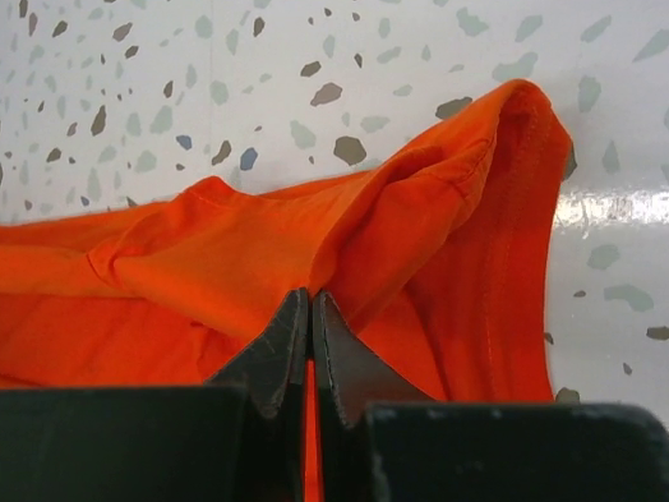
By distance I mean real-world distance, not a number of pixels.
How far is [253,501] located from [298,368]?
45 mm

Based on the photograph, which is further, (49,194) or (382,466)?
(49,194)

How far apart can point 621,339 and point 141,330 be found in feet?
0.970

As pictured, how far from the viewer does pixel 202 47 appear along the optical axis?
34.1 centimetres

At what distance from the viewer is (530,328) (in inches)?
9.67

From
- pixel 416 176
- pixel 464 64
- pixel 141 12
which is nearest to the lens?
pixel 416 176

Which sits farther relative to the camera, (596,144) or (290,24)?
(290,24)

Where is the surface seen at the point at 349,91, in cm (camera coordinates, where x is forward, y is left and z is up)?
(29.3, -0.8, 9.3)

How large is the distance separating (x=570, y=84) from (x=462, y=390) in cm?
15.8

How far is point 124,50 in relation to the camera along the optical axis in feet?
1.227

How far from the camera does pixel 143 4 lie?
1.202ft

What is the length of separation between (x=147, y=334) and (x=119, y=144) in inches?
5.69

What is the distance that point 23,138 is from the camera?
16.70 inches

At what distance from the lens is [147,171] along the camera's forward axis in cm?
36.0

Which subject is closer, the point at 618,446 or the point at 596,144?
the point at 618,446

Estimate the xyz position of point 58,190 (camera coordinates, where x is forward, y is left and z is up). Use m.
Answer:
(0.403, 0.228, 0.049)

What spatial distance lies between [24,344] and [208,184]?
0.239 m

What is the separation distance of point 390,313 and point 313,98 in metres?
0.137

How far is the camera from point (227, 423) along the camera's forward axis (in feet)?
0.115

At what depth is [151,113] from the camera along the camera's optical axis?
1.180ft

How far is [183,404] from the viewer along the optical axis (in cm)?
3.3

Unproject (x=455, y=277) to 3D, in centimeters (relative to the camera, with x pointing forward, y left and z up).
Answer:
(25.8, -6.1, -1.4)

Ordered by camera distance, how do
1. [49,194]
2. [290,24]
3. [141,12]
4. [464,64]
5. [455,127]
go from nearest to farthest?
[455,127], [464,64], [290,24], [141,12], [49,194]
